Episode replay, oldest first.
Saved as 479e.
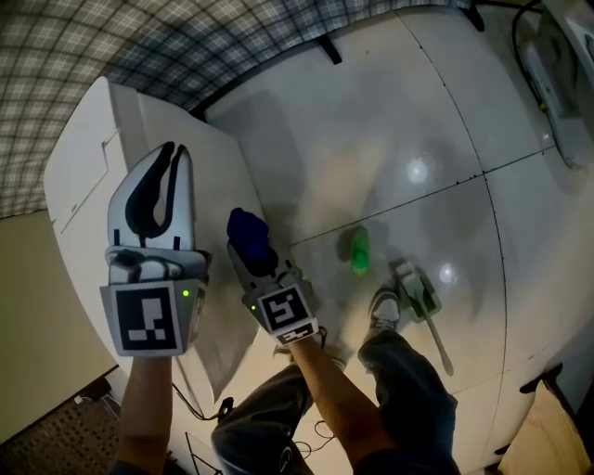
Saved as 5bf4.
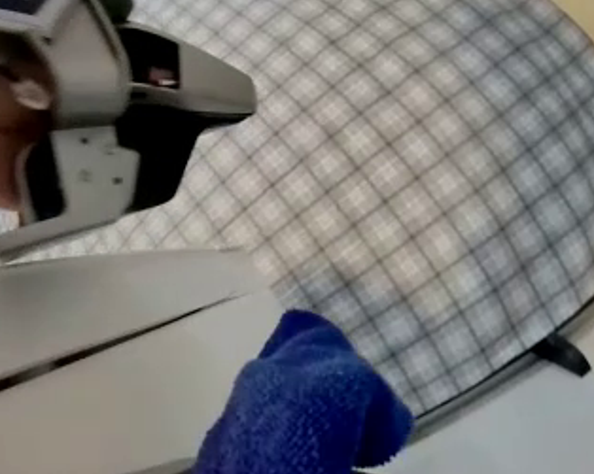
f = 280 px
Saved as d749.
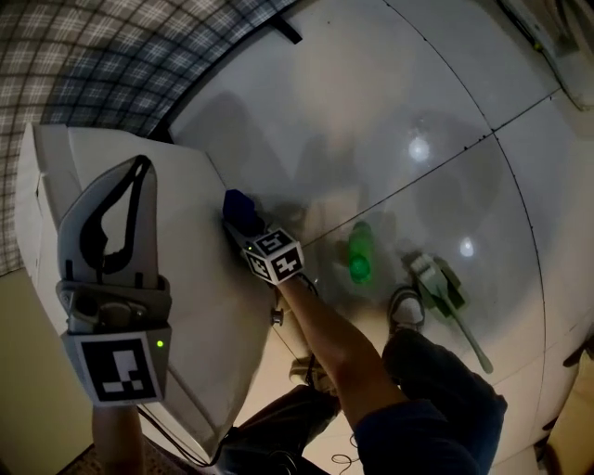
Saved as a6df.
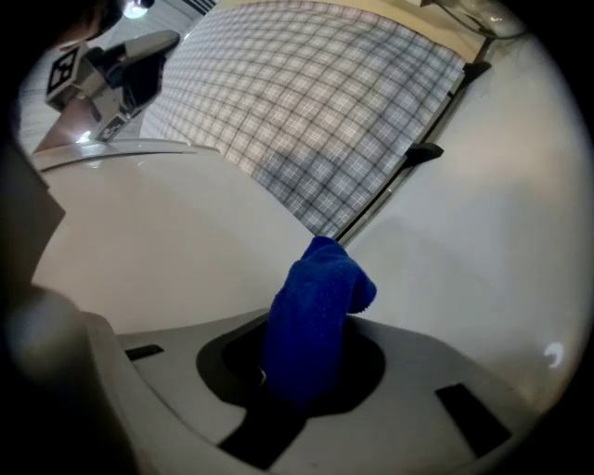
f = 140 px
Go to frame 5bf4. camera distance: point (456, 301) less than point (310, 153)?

Yes

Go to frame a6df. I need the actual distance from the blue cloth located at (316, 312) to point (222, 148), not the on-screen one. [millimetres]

Approximately 625 mm

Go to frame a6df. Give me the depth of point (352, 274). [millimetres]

Approximately 79 mm

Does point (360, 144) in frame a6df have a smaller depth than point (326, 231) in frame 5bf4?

Yes

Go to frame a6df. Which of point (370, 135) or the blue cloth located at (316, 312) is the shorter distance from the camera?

The blue cloth located at (316, 312)

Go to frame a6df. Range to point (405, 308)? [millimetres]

Approximately 158 mm

